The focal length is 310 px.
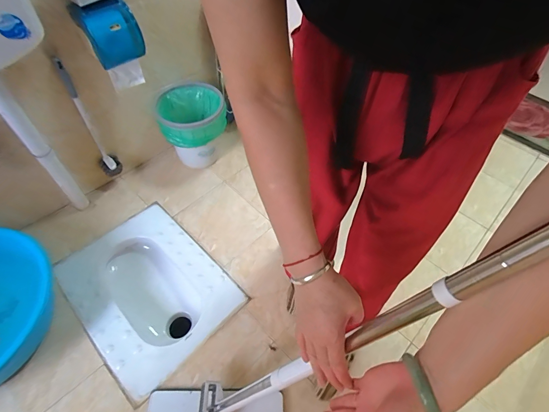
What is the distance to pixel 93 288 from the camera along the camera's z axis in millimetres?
1019

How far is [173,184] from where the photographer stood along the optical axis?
1269 mm

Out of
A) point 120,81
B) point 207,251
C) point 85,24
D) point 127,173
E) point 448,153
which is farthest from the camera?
point 127,173

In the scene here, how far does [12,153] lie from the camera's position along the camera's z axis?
963 mm

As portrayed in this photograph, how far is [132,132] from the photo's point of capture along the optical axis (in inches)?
46.08

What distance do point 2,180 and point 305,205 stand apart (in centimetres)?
112.2

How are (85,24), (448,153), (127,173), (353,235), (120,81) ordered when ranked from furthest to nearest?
(127,173), (120,81), (85,24), (353,235), (448,153)

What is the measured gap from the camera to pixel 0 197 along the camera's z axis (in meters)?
1.025

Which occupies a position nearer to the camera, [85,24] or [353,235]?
[353,235]

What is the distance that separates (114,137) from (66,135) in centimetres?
15.3

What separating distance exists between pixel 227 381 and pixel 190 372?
109 millimetres

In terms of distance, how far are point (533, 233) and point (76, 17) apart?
1.051m

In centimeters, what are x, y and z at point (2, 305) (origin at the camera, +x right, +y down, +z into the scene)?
(-78.9, 29.0, 89.8)

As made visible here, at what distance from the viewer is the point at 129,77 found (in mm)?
963

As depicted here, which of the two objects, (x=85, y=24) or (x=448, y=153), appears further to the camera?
(x=85, y=24)

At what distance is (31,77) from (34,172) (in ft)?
1.237

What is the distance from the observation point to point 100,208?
1193 mm

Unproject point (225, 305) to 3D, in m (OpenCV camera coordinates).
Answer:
(-0.160, 0.321, 1.004)

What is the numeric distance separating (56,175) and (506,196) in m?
1.730

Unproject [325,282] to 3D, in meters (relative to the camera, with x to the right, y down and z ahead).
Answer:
(0.061, 0.092, 0.373)

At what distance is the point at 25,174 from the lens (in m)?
1.050

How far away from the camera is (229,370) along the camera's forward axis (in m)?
0.894

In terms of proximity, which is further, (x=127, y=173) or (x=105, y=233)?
(x=127, y=173)
